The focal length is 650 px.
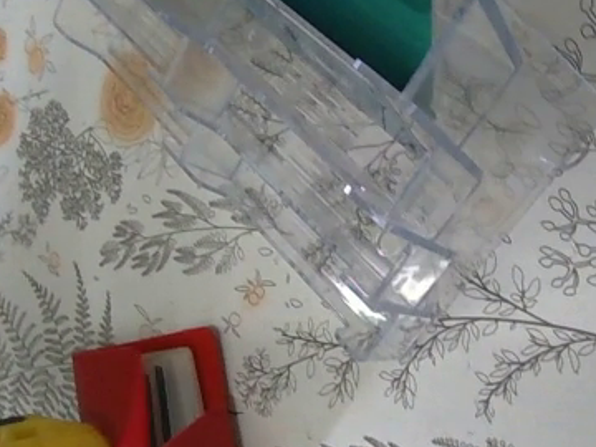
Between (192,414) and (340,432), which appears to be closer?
(340,432)

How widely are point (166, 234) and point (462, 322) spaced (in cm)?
13.7

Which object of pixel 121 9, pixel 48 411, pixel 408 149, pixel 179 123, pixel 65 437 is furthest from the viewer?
pixel 48 411

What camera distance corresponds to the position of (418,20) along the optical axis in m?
0.11

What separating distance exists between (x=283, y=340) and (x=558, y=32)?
0.457ft

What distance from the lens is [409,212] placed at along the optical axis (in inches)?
8.25

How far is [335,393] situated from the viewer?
224mm

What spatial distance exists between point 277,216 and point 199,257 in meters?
0.04

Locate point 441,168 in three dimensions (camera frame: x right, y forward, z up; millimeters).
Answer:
(46, 204, 18)

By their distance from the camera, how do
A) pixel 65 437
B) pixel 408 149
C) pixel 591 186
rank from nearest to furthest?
pixel 591 186, pixel 408 149, pixel 65 437

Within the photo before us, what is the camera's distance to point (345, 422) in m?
0.22

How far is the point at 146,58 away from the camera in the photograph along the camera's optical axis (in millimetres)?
290

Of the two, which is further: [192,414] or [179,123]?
[179,123]

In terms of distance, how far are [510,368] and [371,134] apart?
8.9 centimetres

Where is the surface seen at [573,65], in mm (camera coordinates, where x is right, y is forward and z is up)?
(79, 180, 45)

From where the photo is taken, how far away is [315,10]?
0.495 feet

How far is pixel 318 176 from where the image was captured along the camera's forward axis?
9.15 inches

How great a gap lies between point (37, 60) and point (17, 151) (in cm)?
4.8

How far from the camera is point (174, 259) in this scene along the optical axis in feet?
0.91

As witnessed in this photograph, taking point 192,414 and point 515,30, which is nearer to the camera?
point 515,30

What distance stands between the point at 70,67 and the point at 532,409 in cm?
26.1

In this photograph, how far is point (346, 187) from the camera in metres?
0.23

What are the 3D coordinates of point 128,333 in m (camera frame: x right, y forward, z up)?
(-0.075, 0.292, -0.049)
